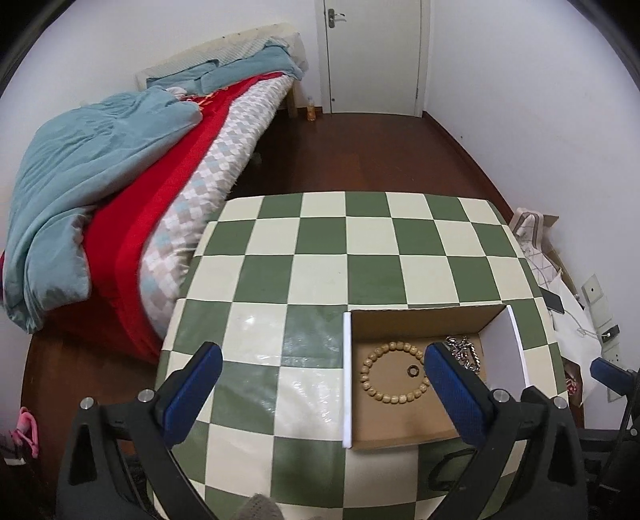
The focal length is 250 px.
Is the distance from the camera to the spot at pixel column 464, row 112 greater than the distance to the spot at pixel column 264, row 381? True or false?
true
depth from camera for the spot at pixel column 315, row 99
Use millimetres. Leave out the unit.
1817
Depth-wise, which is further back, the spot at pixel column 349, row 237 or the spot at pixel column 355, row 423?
spot at pixel column 349, row 237
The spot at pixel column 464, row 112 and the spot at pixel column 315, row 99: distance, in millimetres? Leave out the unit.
1291
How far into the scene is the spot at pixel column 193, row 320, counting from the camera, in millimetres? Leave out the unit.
298
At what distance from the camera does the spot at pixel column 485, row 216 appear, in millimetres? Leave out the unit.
391
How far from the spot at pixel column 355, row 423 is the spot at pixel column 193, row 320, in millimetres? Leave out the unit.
242
